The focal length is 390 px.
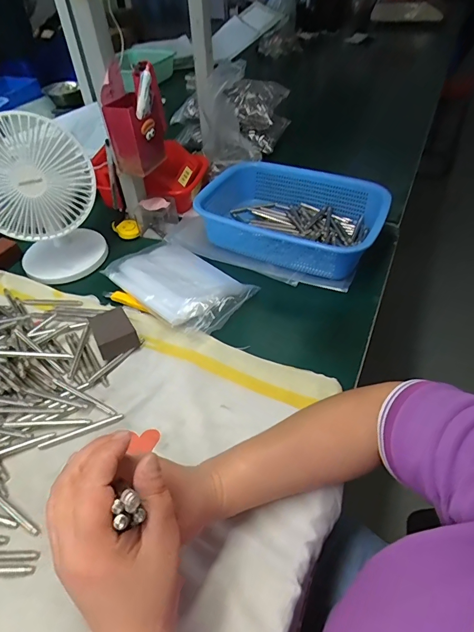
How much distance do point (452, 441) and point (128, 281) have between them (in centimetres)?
46.8

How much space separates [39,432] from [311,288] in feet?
1.324

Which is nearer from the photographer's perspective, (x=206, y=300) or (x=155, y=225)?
(x=206, y=300)

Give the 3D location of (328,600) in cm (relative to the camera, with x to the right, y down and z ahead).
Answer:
(10.3, 32.0, 44.3)

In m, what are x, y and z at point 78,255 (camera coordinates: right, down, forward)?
(-0.275, -0.105, 0.682)

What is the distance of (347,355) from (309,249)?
0.191m

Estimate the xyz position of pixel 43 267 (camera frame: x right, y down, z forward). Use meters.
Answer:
(-0.326, -0.081, 0.663)

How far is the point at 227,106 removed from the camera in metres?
0.891

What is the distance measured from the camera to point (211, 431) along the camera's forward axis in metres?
0.435

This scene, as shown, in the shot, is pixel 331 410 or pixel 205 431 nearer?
pixel 331 410

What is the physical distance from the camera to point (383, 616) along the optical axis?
0.843ft

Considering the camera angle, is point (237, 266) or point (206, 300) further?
point (237, 266)

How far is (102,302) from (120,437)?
1.257ft

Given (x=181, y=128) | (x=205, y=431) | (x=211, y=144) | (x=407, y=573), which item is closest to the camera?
(x=407, y=573)

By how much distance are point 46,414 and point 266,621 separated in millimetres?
309

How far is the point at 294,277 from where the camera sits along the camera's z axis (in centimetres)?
60.3

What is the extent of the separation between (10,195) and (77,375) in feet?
0.903

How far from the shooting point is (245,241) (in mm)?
608

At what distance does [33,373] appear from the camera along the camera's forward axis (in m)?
0.500

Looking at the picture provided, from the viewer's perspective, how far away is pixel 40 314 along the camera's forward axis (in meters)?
0.586

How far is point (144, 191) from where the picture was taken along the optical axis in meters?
0.722

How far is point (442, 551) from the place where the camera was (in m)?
0.244

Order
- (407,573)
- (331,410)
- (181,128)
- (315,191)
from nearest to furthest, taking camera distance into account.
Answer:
(407,573) → (331,410) → (315,191) → (181,128)
